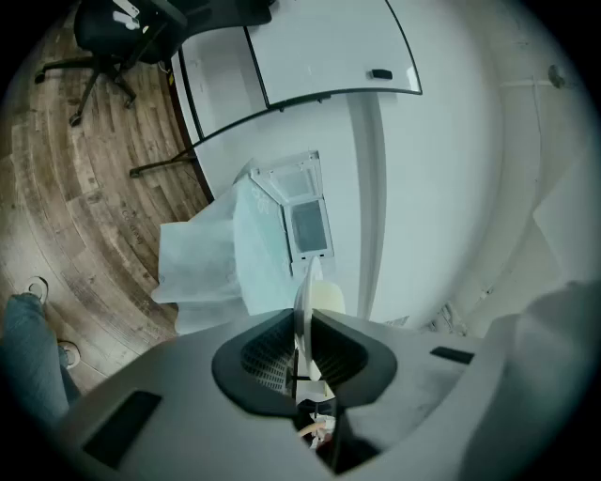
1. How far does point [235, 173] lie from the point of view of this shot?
101.9cm
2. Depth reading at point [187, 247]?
32.6cm
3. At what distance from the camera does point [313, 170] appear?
48.4cm
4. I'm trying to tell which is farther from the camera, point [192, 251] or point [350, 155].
Point [350, 155]
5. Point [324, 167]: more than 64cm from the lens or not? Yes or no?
Yes
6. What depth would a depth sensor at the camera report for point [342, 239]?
131.5cm
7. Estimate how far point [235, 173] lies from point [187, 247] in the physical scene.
91.5cm
